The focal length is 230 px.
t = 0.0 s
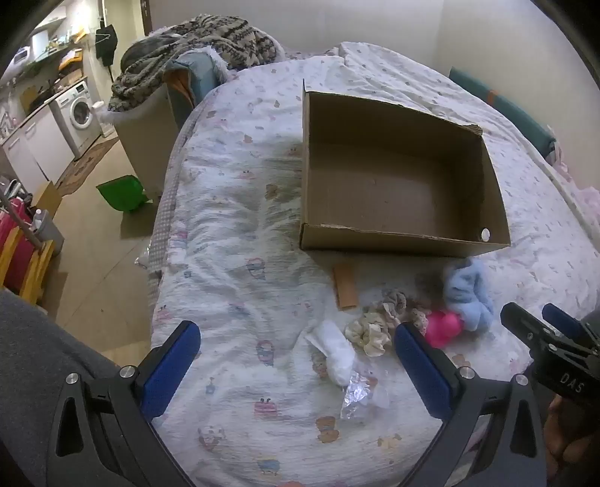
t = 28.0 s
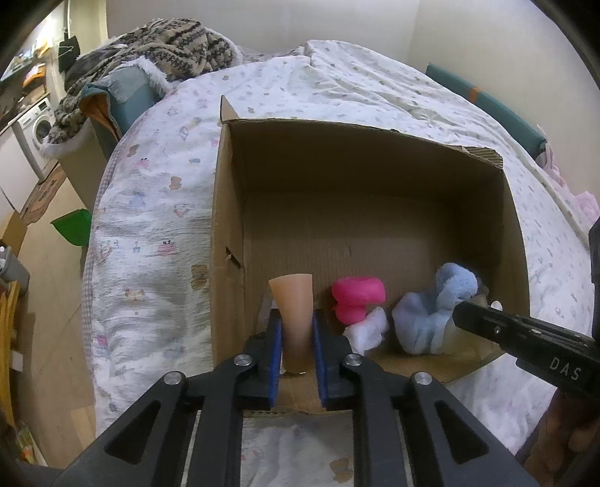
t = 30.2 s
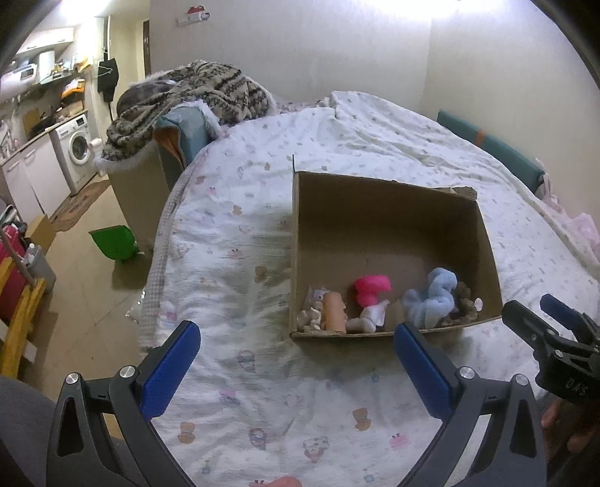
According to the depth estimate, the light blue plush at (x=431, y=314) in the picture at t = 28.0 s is 7.0 in from the camera.
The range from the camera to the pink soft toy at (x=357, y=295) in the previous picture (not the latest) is 7.2 in.
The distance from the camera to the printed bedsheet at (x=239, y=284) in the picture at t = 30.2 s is 12.7 in.
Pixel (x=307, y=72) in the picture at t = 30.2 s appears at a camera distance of 49.3 in.
